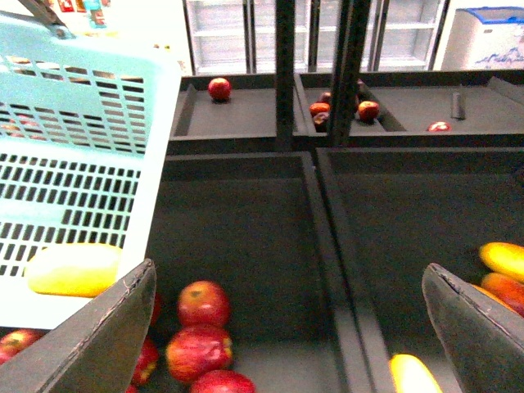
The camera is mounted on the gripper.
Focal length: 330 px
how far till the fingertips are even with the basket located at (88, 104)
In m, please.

Approximately 0.322 meters.

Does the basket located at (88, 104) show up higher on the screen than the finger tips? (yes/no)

Yes.

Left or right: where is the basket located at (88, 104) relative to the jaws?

Left.

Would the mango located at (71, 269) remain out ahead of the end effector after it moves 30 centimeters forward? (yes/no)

No.

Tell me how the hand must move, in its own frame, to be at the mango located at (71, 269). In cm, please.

Left 22.3 centimeters / down 18.0 centimeters / forward 20.0 centimeters.

